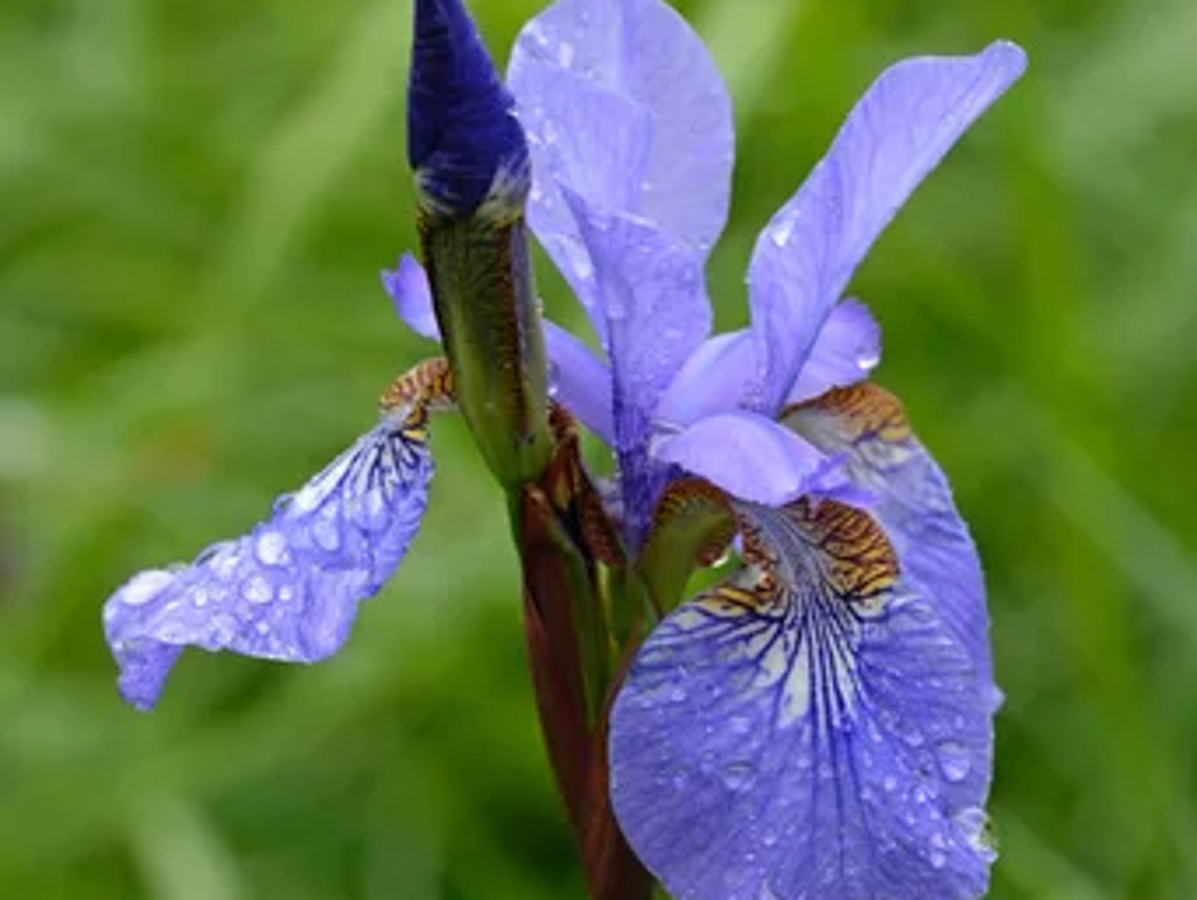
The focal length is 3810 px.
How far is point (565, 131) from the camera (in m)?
0.299
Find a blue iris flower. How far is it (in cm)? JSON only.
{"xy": [761, 414], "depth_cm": 30.4}
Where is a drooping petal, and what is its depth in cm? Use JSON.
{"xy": [810, 747], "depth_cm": 28.1}
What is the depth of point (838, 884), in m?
0.276
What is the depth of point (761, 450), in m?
0.289
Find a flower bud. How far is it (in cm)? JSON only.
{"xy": [474, 225], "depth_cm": 28.2}
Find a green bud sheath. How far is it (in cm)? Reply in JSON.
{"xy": [491, 334], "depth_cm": 28.4}
